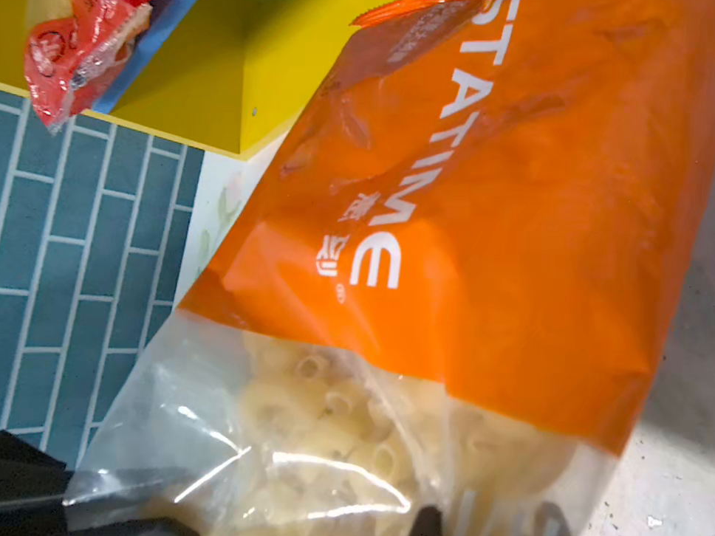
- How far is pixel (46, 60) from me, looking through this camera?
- 42.8cm
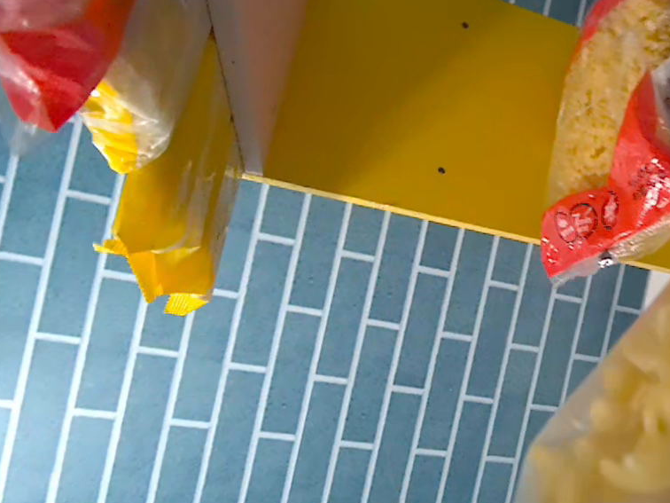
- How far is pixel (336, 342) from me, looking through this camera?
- 68.4cm
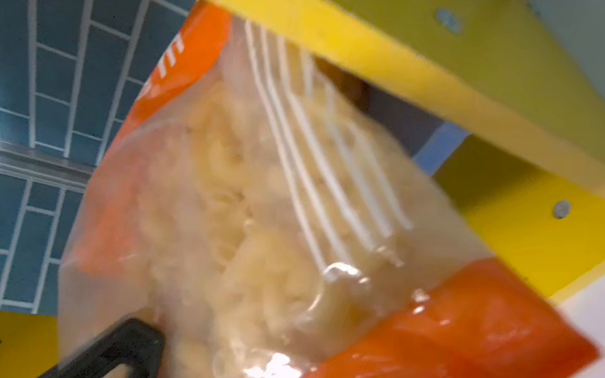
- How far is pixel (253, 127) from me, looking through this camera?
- 13.7cm
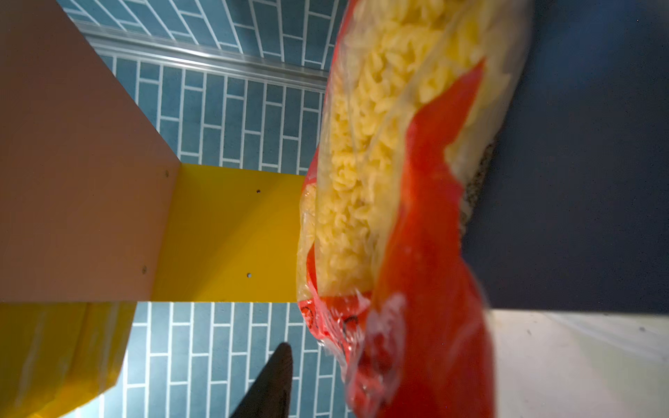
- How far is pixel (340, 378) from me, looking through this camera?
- 59.3cm
